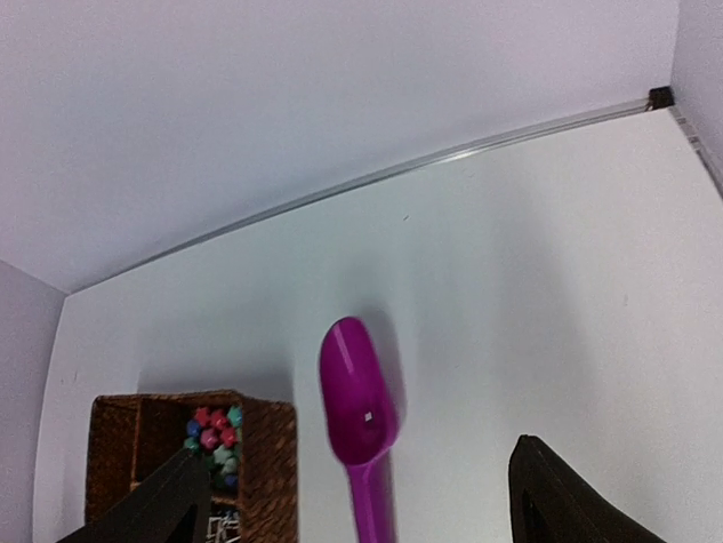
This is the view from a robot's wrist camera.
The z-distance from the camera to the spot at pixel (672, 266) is 26.4 cm.
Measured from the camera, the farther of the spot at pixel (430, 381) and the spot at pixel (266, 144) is the spot at pixel (266, 144).
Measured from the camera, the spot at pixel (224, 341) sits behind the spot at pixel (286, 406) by 8.6 cm.
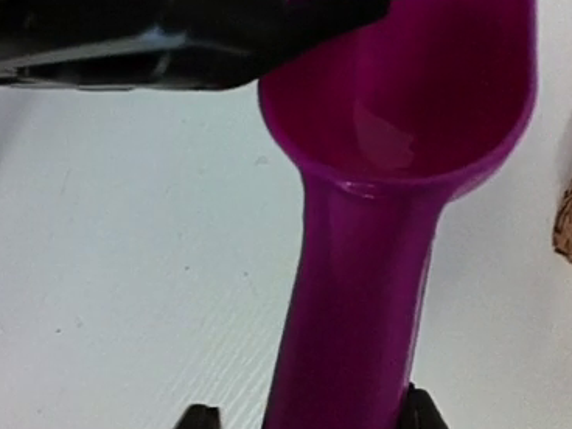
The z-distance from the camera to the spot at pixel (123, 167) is 29.7 cm.
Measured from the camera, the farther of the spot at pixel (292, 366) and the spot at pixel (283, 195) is the spot at pixel (283, 195).
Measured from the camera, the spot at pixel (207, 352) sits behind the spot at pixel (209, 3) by 21.8 cm.
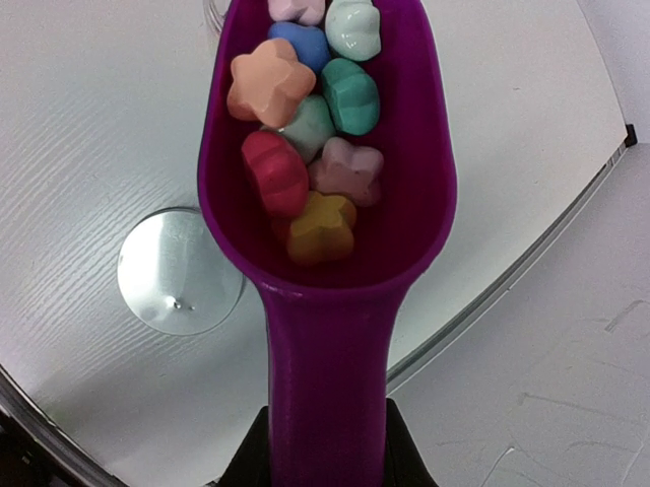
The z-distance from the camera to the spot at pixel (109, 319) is 21.1 cm.
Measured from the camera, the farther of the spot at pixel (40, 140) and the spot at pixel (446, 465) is the spot at pixel (446, 465).
